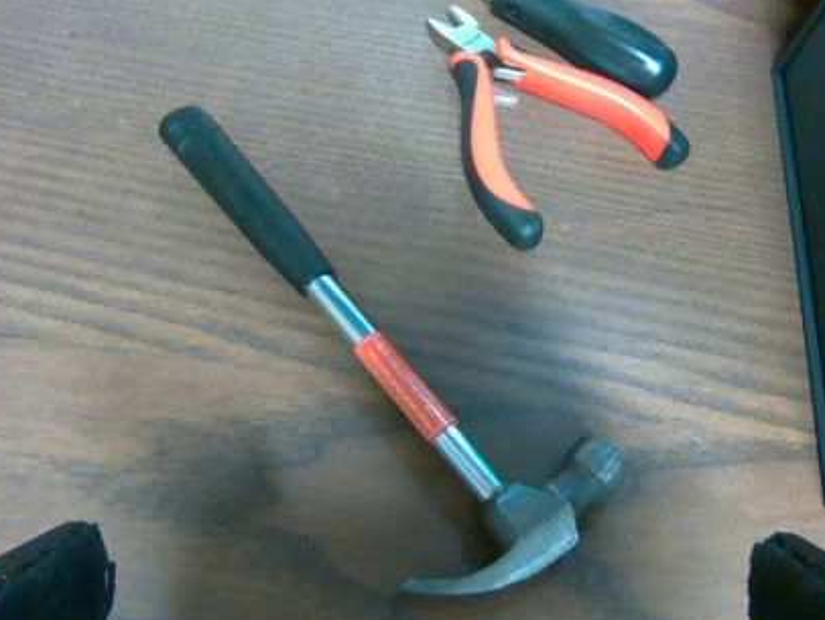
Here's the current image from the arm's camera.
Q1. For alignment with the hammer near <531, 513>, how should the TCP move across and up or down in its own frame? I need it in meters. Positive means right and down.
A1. [0.025, 0.041]

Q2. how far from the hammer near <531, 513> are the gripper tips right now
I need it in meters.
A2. 0.076

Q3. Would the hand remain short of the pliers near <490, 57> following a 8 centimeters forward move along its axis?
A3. Yes.

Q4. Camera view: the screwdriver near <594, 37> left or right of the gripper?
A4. right

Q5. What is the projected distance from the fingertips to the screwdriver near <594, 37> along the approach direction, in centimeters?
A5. 19.6

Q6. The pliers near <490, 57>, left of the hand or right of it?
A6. right

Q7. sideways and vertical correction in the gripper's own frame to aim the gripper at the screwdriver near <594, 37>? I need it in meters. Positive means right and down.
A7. [0.059, -0.063]

